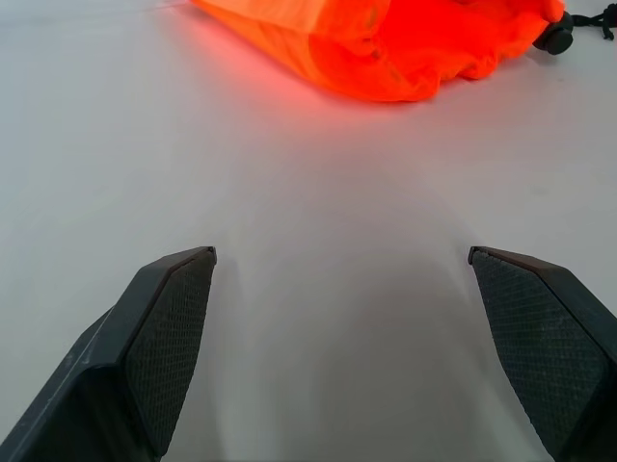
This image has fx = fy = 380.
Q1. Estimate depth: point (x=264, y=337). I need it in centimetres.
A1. 10 cm

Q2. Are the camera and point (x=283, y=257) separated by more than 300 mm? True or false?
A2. false

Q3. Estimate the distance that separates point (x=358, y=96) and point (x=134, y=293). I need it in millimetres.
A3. 126 mm

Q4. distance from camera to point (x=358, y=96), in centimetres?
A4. 16 cm

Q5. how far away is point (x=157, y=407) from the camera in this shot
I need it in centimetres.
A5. 7 cm

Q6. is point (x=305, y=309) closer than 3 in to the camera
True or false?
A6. false

